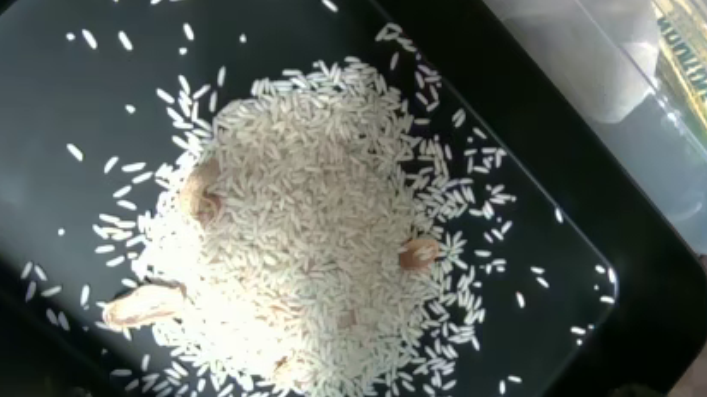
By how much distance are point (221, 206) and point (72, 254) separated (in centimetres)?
5.3

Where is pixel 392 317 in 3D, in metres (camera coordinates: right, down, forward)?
(0.015, 0.047, 0.218)

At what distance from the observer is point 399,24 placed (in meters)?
0.216

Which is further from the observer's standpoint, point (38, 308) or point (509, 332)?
point (509, 332)

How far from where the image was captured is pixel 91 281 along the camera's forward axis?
19.1 cm

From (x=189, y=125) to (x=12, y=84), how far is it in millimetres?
58

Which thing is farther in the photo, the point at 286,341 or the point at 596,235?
the point at 596,235

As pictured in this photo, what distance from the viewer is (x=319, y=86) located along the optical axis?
0.209 metres

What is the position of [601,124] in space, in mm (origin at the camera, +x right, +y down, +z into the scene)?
(94, -28, 211)

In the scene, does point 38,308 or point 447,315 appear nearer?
point 38,308

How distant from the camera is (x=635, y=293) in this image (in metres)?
0.240

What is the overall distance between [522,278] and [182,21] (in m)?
0.167

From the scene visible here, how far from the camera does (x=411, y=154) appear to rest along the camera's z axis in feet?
0.718

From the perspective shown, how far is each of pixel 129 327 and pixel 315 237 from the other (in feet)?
0.243

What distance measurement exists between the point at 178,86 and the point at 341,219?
0.248 feet

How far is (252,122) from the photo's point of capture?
20.3 cm

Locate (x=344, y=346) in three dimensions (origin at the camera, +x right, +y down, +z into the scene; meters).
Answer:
(-0.003, 0.057, 0.213)

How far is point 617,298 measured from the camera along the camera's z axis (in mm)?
245

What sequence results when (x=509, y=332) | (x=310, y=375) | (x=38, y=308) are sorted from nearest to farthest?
(x=38, y=308), (x=310, y=375), (x=509, y=332)

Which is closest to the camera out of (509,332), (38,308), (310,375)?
(38,308)

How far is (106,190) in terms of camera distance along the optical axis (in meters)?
0.192

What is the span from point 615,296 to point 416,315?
9.4 cm

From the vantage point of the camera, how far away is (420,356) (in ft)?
0.727
